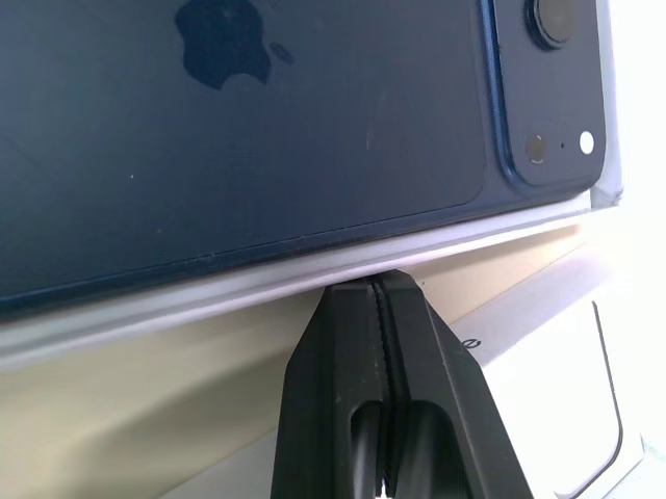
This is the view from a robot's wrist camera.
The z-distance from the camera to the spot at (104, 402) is 8.5 cm.
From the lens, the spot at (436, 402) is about 5.7 cm away.
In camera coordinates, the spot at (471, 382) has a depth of 6.3 cm.
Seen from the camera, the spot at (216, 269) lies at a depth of 7.2 cm.
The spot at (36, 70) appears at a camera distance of 6.1 cm.
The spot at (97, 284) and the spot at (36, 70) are 3.4 cm apart.
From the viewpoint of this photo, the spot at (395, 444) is 6.1 cm away.
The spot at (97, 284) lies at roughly 6.6 cm from the camera.
